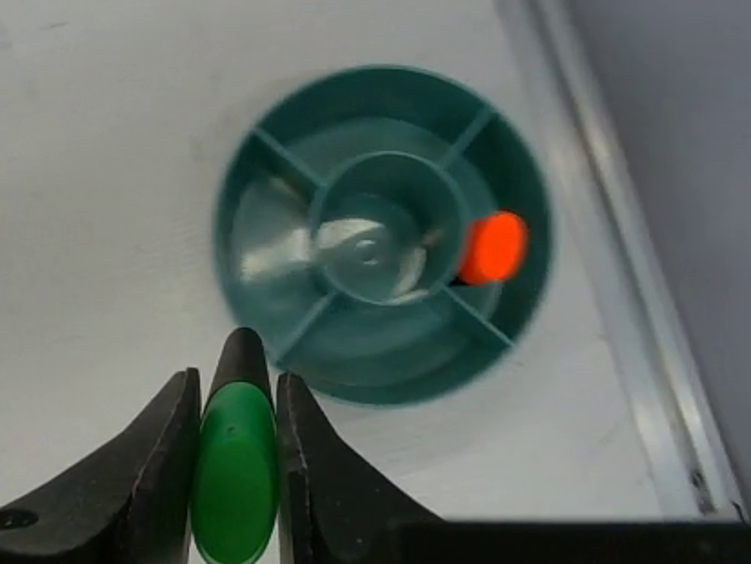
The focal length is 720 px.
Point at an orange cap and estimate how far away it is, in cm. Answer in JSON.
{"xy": [497, 246], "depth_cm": 27.1}
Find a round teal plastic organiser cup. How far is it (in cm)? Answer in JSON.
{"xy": [388, 206], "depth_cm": 37.3}
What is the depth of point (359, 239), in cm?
37.7
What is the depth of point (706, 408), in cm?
41.7
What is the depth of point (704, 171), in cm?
36.7
